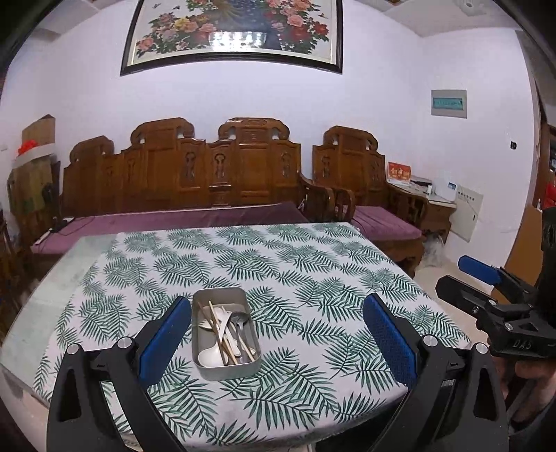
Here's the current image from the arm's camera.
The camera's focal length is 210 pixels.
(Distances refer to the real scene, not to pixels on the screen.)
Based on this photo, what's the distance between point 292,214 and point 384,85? ~155.2cm
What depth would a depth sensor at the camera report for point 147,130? ~124.5cm
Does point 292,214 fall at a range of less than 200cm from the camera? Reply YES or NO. YES
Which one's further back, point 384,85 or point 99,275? point 384,85
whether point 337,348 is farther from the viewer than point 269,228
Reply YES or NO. NO
